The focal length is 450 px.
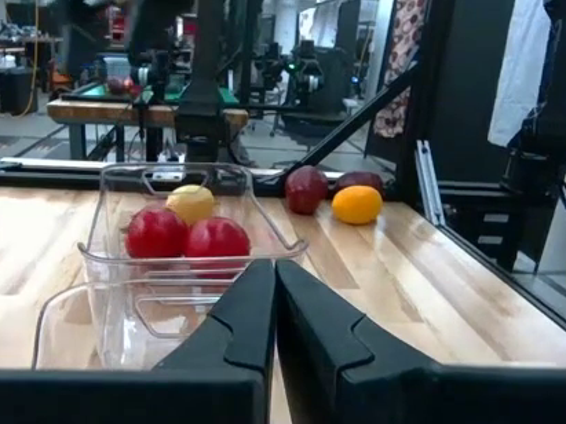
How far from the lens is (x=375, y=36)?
3804mm

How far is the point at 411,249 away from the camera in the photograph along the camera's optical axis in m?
0.62

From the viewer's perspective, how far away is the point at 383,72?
3761 millimetres

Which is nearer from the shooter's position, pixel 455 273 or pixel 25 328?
pixel 25 328

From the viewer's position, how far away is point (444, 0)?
0.72m

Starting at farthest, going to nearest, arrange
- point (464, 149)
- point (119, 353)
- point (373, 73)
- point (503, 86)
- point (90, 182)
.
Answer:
1. point (373, 73)
2. point (464, 149)
3. point (503, 86)
4. point (90, 182)
5. point (119, 353)

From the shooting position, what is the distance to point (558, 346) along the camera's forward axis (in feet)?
1.45

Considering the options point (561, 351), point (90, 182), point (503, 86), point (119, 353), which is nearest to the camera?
point (119, 353)

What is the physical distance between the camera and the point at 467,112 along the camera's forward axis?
3.38 metres

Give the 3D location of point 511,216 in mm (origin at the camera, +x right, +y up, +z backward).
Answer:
(417, -8, -864)

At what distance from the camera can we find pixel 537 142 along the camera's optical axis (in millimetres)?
827

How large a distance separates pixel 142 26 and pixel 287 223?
376mm

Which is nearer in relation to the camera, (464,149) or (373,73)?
(464,149)

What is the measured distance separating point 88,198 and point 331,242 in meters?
0.39

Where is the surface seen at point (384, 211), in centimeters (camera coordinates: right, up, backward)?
(16.5, 0.2, -75.5)

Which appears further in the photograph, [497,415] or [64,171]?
[64,171]

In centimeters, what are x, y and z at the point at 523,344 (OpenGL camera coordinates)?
(22.2, -12.3, -43.9)

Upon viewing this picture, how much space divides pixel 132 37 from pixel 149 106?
4.695 ft

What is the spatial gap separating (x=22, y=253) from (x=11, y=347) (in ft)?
0.58

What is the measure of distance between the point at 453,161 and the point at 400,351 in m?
3.67

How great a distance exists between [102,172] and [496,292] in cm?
58.4

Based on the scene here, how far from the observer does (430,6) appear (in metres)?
0.72

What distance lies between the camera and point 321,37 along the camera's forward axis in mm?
3692
